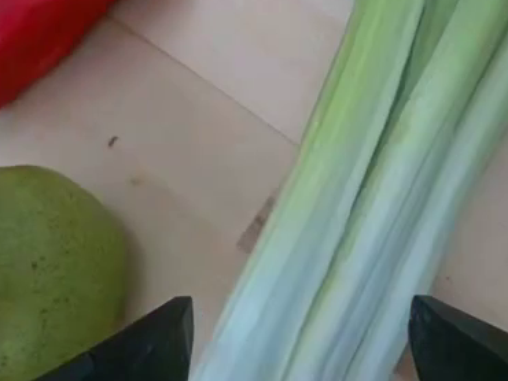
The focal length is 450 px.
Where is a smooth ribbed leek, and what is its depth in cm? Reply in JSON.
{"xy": [368, 237], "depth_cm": 12.2}
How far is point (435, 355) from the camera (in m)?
0.092
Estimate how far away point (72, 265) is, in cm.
14.4
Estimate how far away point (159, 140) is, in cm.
18.0
